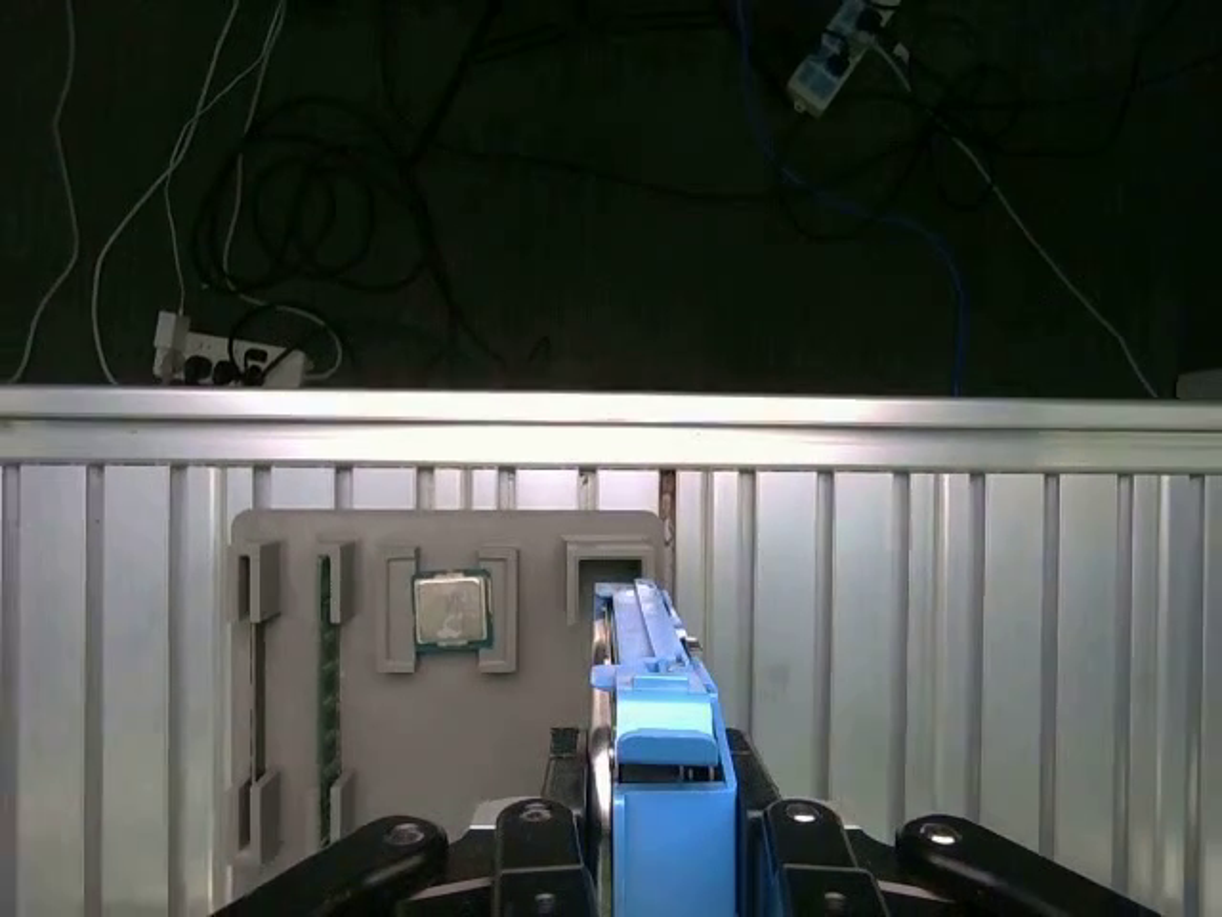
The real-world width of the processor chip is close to three centimetres.
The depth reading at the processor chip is thirty-five centimetres.
